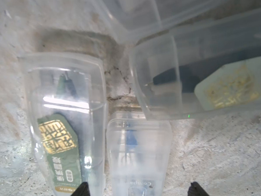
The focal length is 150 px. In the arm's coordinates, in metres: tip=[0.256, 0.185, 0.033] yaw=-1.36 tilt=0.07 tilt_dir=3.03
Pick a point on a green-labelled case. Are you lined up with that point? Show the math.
Green-labelled case: at (68, 136)
Spot straight below the gripper: (137, 153)
Error right in the picture ≈ -0.044 m
Error up in the picture ≈ 0.029 m
Picture right, in the arm's axes = (cos(yaw), sin(yaw)) = (cos(-1.36), sin(-1.36)) = (0.209, -0.978)
Picture up, in the arm's axes = (-sin(yaw), cos(yaw)) = (0.978, 0.209)
Move = error right × picture right + error up × picture up = -0.044 × (0.209, -0.978) + 0.029 × (0.978, 0.209) = (0.019, 0.049) m
Goal = tip + move = (0.256, 0.185) + (0.019, 0.049) = (0.275, 0.234) m
Length of the move = √(0.019² + 0.049²) = 0.053 m
Lined up (within 0.02 m)? 0.053 ≥ 0.02, so no
